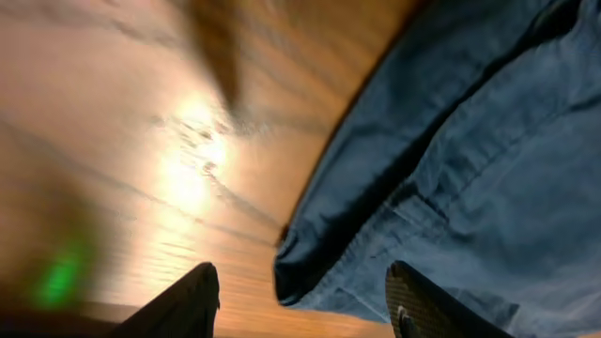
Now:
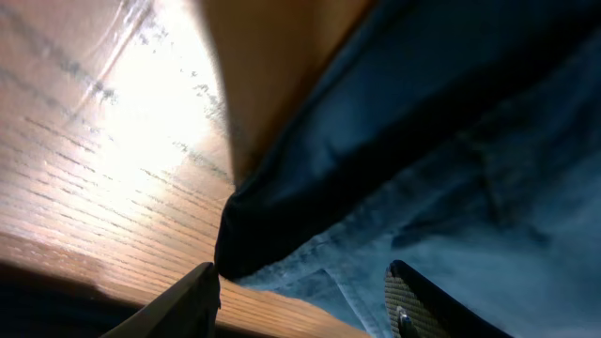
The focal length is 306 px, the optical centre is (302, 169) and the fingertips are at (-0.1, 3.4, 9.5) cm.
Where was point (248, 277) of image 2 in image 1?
[296, 303]
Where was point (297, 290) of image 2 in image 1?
[328, 305]
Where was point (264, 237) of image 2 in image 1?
[300, 275]
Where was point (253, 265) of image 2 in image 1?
[297, 296]
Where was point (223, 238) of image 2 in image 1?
[278, 283]
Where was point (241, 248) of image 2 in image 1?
[289, 285]
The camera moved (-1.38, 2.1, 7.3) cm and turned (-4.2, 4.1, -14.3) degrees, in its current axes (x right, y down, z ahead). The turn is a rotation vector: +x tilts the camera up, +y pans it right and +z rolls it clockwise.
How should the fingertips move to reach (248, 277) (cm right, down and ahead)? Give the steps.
Same point in image 1: (296, 303)
Lens distortion: small
With the camera's turn undone = (296, 303) rotated by (4.2, -4.1, 14.3) degrees = (245, 270)
Disparity in y = 270 - 277 = -7 px, too small to triangulate
Estimated depth ≈ 10.8 cm
Right of the camera = (x - centre x) · depth / focal length = (248 - 302) · 10.8 / 306 = -1.9 cm
Down from the camera = (y - centre y) · depth / focal length = (277 - 169) · 10.8 / 306 = 3.8 cm
Offset = (right, down, depth) - fingertips = (-1.9, 3.8, 10.8) - (-0.1, 3.4, 9.5) = (-1.8, 0.4, 1.3) cm
Between the fingers? maybe
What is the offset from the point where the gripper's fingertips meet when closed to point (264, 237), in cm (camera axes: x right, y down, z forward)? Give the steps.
Same point in image 1: (300, 275)
Lens distortion: small
With the camera's turn undone = (300, 275) rotated by (4.2, -4.1, 14.3) degrees = (256, 245)
Disparity in x = 256 - 264 = -8 px, too small to triangulate
Estimated depth ≈ 10.8 cm
Right of the camera = (x - centre x) · depth / focal length = (264 - 302) · 10.8 / 306 = -1.3 cm
Down from the camera = (y - centre y) · depth / focal length = (237 - 169) · 10.8 / 306 = 2.4 cm
Offset = (right, down, depth) - fingertips = (-1.3, 2.4, 10.8) - (-0.1, 3.4, 9.5) = (-1.2, -1.0, 1.3) cm
Between the fingers? no
